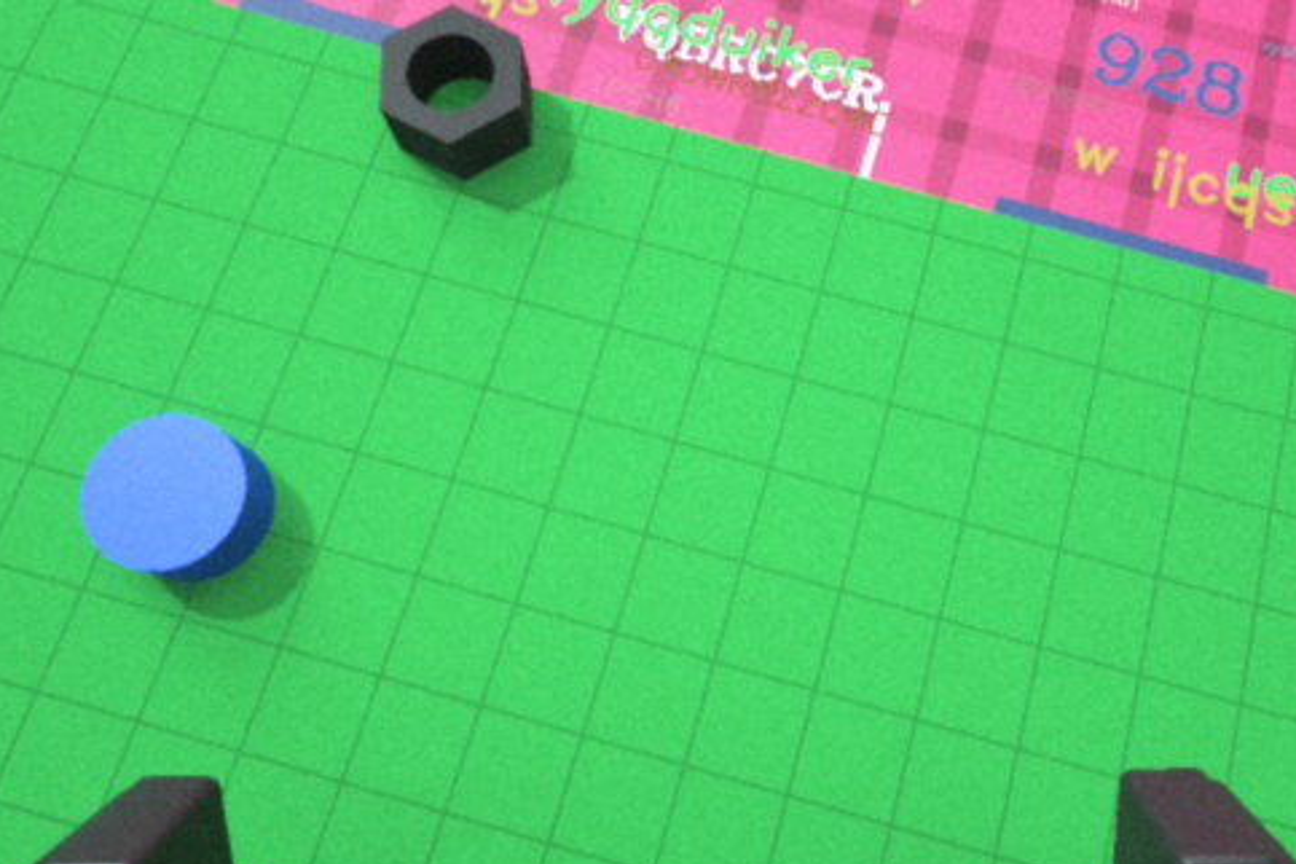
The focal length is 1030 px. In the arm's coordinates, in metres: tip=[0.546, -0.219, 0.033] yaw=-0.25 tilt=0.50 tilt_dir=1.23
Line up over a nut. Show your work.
Nut: pixel (444, 63)
Where the gripper would land: (686, 804)
Error right in the picture ≈ -0.048 m
Error up in the picture ≈ 0.138 m
Picture right, in the arm's axes = (cos(yaw), sin(yaw)) = (cos(-0.25), sin(-0.25)) = (0.969, -0.247)
Picture up, in the arm's axes = (-sin(yaw), cos(yaw)) = (0.247, 0.969)
Move = error right × picture right + error up × picture up = -0.048 × (0.969, -0.247) + 0.138 × (0.247, 0.969) = (-0.012, 0.146) m
Goal = tip + move = (0.546, -0.219) + (-0.012, 0.146) = (0.534, -0.073) m
Length of the move = √((-0.012)² + 0.146²) = 0.146 m
Lined up to begin with (within 0.02 m)? 0.146 ≥ 0.02, so no
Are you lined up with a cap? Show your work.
Cap: pixel (178, 500)
Where the gripper would land: (686, 804)
Error right in the picture ≈ -0.085 m
Error up in the picture ≈ 0.051 m
Picture right, in the arm's axes = (cos(yaw), sin(yaw)) = (cos(-0.25), sin(-0.25)) = (0.969, -0.247)
Picture up, in the arm's axes = (-sin(yaw), cos(yaw)) = (0.247, 0.969)
Move = error right × picture right + error up × picture up = -0.085 × (0.969, -0.247) + 0.051 × (0.247, 0.969) = (-0.070, 0.070) m
Goal = tip + move = (0.546, -0.219) + (-0.070, 0.070) = (0.476, -0.149) m
Length of the move = √((-0.070)² + 0.070²) = 0.099 m
Lined up (within 0.02 m)? 0.099 ≥ 0.02, so no
